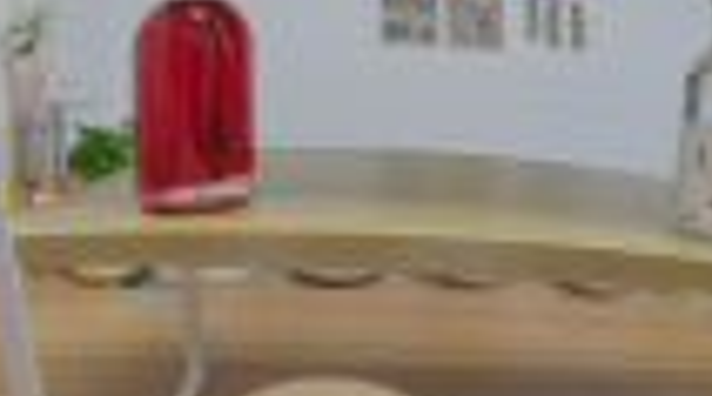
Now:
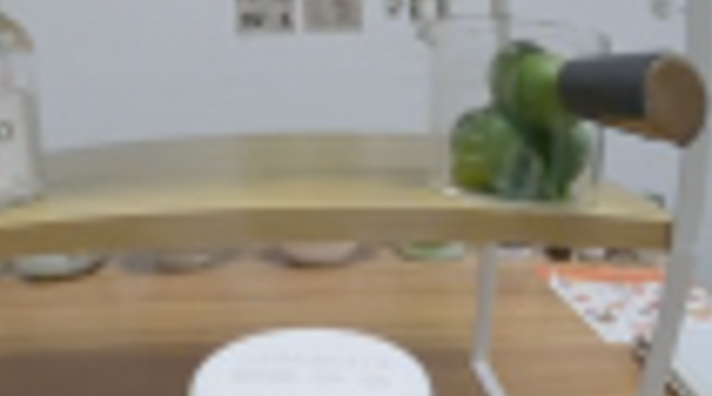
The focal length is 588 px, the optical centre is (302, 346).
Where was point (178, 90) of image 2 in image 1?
[318, 94]
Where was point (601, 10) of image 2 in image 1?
out of view
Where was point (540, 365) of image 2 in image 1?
out of view
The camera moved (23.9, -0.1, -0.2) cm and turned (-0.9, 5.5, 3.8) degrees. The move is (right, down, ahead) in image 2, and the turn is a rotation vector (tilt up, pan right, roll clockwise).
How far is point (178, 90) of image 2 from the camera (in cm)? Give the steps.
Same point in image 1: (318, 94)
Lens distortion: too large to triangulate
Depth ≈ 181.1 cm
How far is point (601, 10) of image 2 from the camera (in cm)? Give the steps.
Same point in image 1: out of view, so can't triangulate
Depth ≈ 166.2 cm
